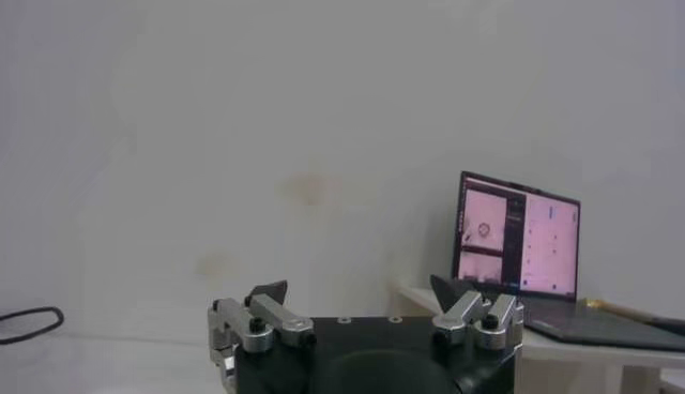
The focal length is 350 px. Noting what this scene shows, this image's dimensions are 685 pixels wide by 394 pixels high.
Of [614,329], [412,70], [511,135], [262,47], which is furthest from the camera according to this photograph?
[511,135]

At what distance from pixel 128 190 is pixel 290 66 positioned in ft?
1.248

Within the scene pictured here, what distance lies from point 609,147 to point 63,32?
1.292m

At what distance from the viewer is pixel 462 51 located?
83.1cm

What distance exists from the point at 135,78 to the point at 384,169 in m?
0.505

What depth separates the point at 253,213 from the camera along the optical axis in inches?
26.78

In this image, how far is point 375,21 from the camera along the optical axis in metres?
0.764

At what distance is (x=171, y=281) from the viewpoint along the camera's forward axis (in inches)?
24.97

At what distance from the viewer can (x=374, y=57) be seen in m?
0.762

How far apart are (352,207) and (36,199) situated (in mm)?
552

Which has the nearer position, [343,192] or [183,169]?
[183,169]

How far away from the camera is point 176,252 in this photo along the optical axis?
0.638 metres

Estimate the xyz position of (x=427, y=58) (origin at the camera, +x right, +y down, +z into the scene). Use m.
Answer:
(0.188, -0.331, 0.802)

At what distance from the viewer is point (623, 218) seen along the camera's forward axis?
39.37 inches

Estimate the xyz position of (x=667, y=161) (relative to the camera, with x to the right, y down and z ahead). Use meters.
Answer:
(0.973, -0.128, 1.054)

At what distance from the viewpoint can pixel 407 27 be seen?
0.787 m

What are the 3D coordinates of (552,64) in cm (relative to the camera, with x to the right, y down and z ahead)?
(54.4, -36.3, 91.6)

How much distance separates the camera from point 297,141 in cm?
70.9

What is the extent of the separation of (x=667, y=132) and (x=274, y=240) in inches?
47.20

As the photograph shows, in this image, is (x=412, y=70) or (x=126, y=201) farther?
(x=412, y=70)

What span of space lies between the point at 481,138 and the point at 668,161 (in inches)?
26.82

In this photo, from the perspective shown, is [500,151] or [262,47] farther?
[500,151]

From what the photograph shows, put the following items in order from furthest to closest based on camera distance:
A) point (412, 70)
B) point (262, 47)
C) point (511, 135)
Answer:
point (511, 135) → point (412, 70) → point (262, 47)
